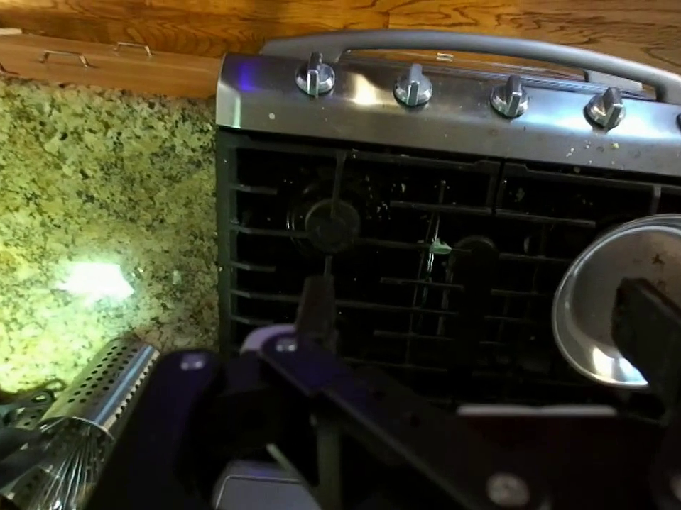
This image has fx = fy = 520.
Prompt: Give me the range from the camera to the stove @ [419, 120].
Response: 65.5 cm

Prompt: Any idea how far the speckled stone counter @ [100, 184] is from the stove @ [419, 120]?
Response: 44.5 cm

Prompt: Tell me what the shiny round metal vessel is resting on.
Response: It is resting on the stove's black grates.

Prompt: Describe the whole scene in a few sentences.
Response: A stainless steel and black gas stove sits beside a speckled stone counter, with a wooden floor visible beyond it. A shiny metal pan or bowl rests on the right side of the stove, and a perforated metal holder with a whisk and other utensils is on the counter. Dark gripper parts cover much of the lower part of the view.

Prompt: How far does the point at [648, 45] sit from the point at [355, 237]?
Response: 129.1 cm

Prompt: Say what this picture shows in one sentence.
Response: It shows a kitchen cooking area seen from above, with dark robotic gripper parts in the foreground.

Prompt: How far does the speckled stone counter @ [100, 184] lie from the point of view of this shot?
Response: 74.6 cm

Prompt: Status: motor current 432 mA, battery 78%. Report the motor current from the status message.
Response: 432 mA

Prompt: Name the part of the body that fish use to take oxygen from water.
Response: Fish use their gills to take oxygen from water.

